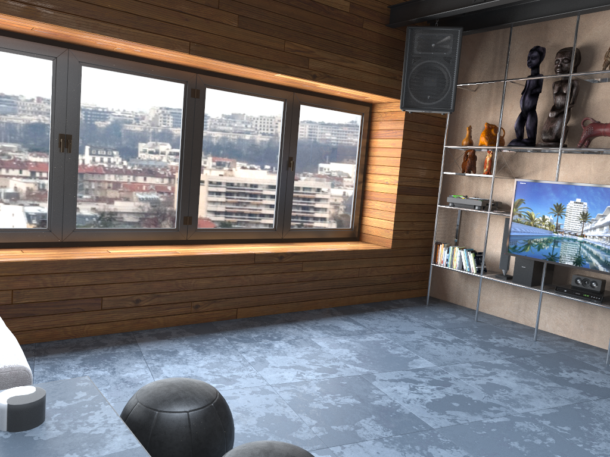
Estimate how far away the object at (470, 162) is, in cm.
499.8
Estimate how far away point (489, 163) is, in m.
4.813
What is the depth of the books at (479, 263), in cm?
486.7
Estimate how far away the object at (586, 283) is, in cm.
413.4
